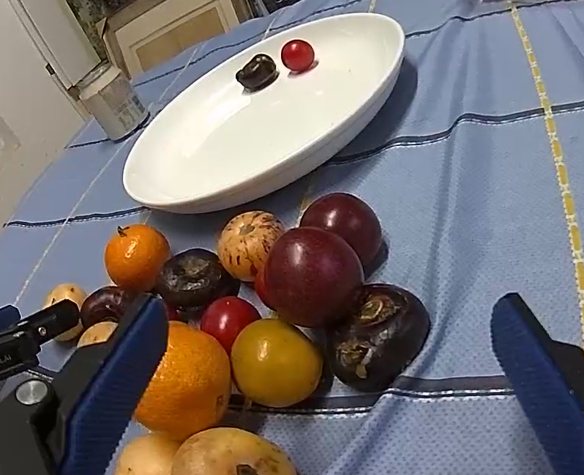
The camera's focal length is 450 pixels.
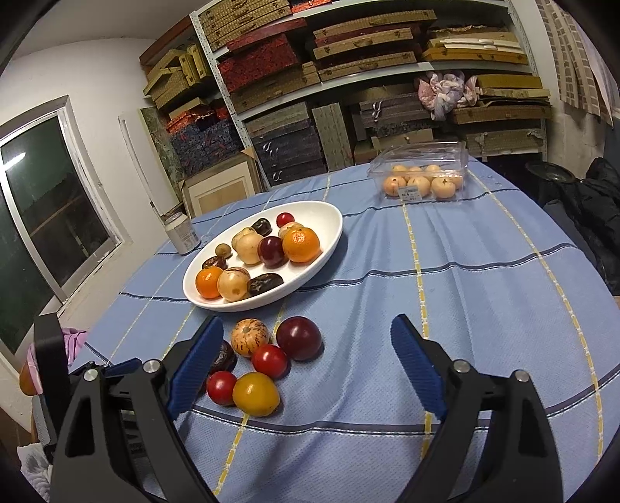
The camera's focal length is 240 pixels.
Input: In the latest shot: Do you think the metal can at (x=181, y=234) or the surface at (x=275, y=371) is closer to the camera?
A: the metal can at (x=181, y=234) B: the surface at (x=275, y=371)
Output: B
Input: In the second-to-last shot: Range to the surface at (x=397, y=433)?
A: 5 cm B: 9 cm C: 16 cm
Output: C
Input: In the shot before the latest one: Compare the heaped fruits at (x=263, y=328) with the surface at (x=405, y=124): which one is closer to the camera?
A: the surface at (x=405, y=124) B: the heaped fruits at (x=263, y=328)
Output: B
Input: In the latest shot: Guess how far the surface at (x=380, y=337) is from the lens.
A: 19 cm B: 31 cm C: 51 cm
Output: A
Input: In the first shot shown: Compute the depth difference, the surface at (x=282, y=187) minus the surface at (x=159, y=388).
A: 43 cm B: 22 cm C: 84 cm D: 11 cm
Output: D
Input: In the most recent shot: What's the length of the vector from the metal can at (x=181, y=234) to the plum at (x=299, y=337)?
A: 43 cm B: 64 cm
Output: A
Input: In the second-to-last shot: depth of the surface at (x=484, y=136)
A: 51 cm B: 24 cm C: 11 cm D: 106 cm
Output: B
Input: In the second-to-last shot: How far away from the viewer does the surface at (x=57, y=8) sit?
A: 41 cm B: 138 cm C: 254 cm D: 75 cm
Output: B
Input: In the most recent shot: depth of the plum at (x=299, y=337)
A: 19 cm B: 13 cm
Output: A
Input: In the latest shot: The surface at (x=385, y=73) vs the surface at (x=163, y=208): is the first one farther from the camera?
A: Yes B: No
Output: B
